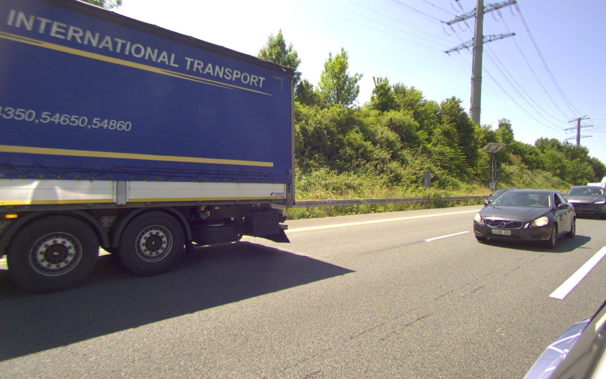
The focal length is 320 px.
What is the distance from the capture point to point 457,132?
132 ft

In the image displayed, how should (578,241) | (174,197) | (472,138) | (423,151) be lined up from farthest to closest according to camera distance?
(472,138) → (423,151) → (578,241) → (174,197)

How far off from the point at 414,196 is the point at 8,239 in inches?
858

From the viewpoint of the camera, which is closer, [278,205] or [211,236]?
[211,236]

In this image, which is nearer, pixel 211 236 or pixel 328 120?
pixel 211 236

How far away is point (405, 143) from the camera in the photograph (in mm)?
33971

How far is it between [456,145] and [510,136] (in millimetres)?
34476

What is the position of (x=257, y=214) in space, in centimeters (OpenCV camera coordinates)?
(-98, 53, 702)

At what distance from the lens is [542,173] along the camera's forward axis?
68.7 metres

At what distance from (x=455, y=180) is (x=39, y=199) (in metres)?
34.8

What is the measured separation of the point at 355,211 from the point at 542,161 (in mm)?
78130

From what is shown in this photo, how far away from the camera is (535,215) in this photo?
814 centimetres

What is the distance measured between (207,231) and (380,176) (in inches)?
811

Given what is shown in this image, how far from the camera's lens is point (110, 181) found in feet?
16.4

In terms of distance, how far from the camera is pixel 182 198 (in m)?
5.55

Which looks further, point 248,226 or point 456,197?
point 456,197

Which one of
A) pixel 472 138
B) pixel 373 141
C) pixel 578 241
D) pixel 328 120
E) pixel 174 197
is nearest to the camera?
pixel 174 197

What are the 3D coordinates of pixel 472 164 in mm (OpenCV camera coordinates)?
(22186, -3103, 42783)

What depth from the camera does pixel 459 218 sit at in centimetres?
1537

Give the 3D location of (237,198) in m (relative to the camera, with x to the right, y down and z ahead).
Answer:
(-1.27, 0.17, 6.26)

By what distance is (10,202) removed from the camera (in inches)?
160

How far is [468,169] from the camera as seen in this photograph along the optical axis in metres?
42.0

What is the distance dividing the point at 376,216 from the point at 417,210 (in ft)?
17.4
